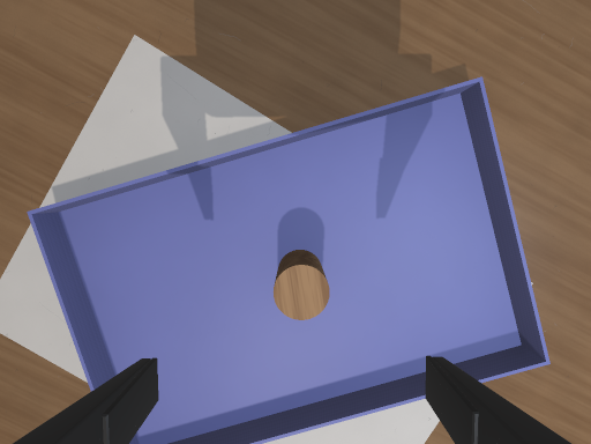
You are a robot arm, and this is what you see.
1. The tray at (374, 237) or the cylinder at (300, 286), which one's closer?
cylinder
2. Report the depth value at pixel (0, 47). (Unit: cm) Digits only.
23.1
3. What distance separates pixel (323, 185) from the camera? (Unit: cm) Digits only.
23.6
4. Please compute the straight-line distance between the tray at (374, 237) and the cylinder at (300, 286). (Unit: cm) Digits only.
7.6
5. Tell me how far it is between pixel (323, 185) and pixel (0, 47). (Unit: cm) Digits only.
23.6
6. Pixel (333, 204) is how far from the camera? (Unit: cm) Digits only.
23.7
7. closest to cam between pixel (294, 280) and pixel (433, 172)?
pixel (294, 280)
8. How far back from the lens is pixel (328, 12)? (Unit: cm) Digits only.
23.0
